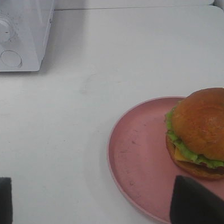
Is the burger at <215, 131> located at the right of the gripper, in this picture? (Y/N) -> Y
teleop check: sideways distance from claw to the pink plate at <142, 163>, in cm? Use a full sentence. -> The lateral offset of the pink plate at <142, 163> from the gripper fingertips is 7.7 cm to the right.
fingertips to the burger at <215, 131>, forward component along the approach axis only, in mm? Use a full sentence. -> Along the tool axis, the burger at <215, 131> sits beyond the tool tip by 183 mm.
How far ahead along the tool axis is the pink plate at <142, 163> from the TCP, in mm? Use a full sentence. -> The forward offset of the pink plate at <142, 163> from the gripper's fingertips along the tool axis is 247 mm.
